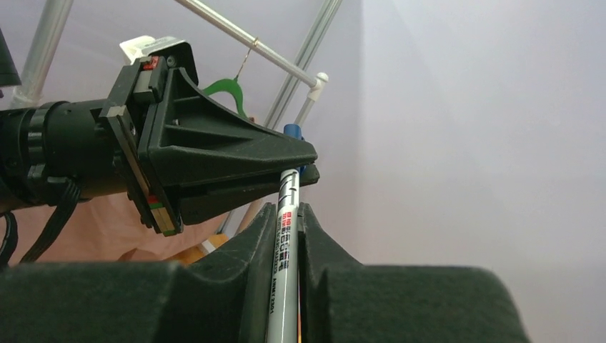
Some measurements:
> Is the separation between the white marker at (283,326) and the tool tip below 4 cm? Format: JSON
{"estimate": false}
